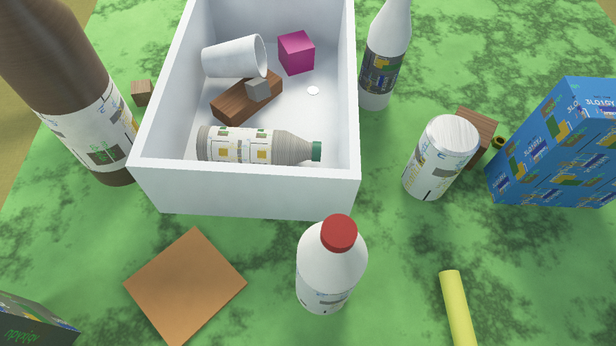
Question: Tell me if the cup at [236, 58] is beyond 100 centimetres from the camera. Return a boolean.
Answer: false

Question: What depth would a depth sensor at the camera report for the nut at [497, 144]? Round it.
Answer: 56 centimetres

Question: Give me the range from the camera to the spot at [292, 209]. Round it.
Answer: 46 centimetres

